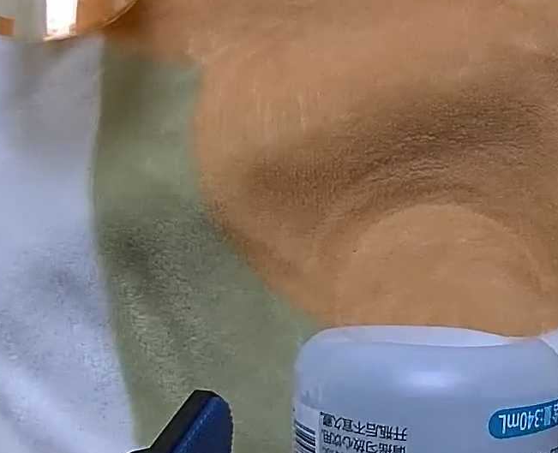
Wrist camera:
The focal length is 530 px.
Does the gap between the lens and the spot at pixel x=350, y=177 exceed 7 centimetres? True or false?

True

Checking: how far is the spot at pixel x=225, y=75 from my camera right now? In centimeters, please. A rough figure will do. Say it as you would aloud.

Fifteen centimetres

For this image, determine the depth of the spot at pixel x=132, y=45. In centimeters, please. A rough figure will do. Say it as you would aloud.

Sixteen centimetres

